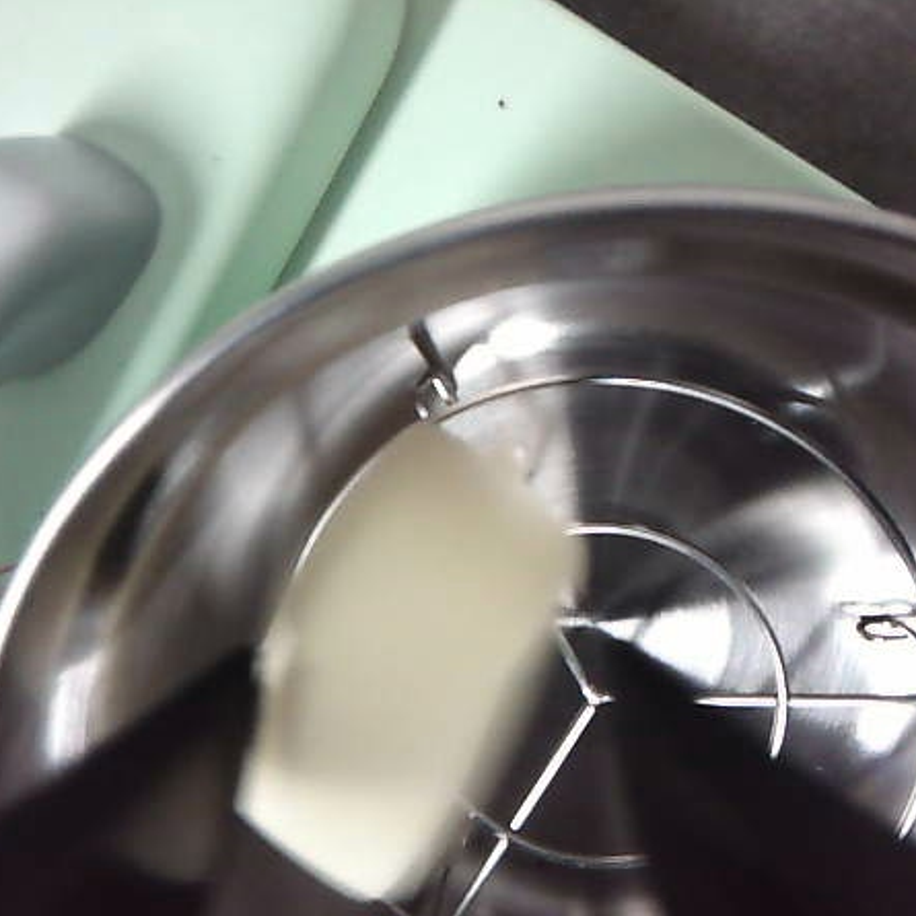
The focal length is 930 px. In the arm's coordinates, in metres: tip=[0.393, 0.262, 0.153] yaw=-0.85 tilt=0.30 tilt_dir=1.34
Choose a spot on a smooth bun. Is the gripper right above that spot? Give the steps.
Smooth bun: pixel (404, 665)
Going straight down, the gripper lands at: (437, 677)
Offset right in the image ≈ -0.002 m
Offset up in the image ≈ 0.005 m
Image right, in the arm's axes = (cos(yaw), sin(yaw)) = (cos(-0.85), sin(-0.85)) = (0.660, -0.751)
Image up, in the arm's axes = (-sin(yaw), cos(yaw)) = (0.751, 0.660)
Move = offset right × image right + offset up × image up = -0.002 × (0.660, -0.751) + 0.005 × (0.751, 0.660) = (0.002, 0.005) m
Goal = tip + move = (0.393, 0.262) + (0.002, 0.005) = (0.395, 0.267) m
Distance to move = √(0.002² + 0.005²) = 0.005 m
Lined up (within 0.02 m)? 0.005 < 0.02, so yes
